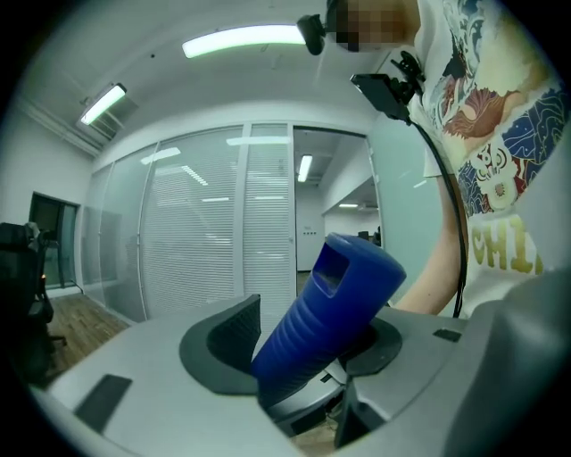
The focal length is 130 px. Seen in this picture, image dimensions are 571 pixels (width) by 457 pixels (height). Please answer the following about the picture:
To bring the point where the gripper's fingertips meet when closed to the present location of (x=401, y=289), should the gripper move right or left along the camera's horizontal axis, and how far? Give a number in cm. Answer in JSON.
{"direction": "right", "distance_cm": 98.2}

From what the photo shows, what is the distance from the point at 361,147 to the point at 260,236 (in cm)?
257.5

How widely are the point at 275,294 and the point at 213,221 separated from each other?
0.858 metres

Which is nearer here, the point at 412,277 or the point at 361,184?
the point at 412,277

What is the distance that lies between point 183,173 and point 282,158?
1072 mm

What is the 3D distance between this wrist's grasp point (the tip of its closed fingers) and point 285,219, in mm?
1076

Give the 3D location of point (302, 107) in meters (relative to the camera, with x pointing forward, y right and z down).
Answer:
(1.298, 0.138, -1.469)

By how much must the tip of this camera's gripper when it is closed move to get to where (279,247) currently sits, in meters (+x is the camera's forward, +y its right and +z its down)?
(1.037, -0.101, 0.110)

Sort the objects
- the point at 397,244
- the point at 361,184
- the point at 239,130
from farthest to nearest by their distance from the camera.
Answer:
the point at 361,184 → the point at 239,130 → the point at 397,244

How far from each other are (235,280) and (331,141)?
3.687 metres

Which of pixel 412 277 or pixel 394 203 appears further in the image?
pixel 394 203

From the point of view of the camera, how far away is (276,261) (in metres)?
1.133

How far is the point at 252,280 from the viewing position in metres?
1.100

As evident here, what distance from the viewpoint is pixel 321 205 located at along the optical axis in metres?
5.299

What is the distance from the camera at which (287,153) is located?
4.066 ft

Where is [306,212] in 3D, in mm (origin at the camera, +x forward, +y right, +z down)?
(5220, 627, -626)

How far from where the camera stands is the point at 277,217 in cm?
117.3

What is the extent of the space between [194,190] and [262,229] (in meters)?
0.808

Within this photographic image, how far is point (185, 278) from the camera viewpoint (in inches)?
41.38

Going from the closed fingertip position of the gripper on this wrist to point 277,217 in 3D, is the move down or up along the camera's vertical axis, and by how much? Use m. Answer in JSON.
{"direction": "up", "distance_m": 0.154}

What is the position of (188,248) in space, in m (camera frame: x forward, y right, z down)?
(1.085, -0.959, 0.187)

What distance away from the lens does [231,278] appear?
108.8 cm

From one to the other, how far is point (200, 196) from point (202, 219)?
228 mm

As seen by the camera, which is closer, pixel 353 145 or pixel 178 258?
pixel 178 258

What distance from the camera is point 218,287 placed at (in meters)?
1.067

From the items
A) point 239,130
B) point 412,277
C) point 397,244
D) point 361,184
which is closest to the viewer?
point 412,277

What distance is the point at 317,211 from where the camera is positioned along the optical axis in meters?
5.259
